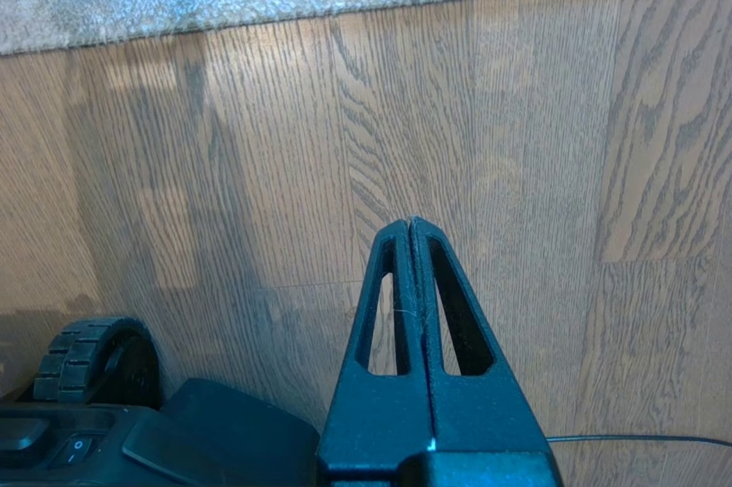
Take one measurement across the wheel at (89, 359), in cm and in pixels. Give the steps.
Physical size ~ 13.0 cm
Edges: (43, 357), (158, 363)
Size in pixels = sqrt((158 - 43)**2 + (363 - 357)**2) = 115 px
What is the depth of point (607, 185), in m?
0.45
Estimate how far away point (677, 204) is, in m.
0.45
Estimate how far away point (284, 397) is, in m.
0.58
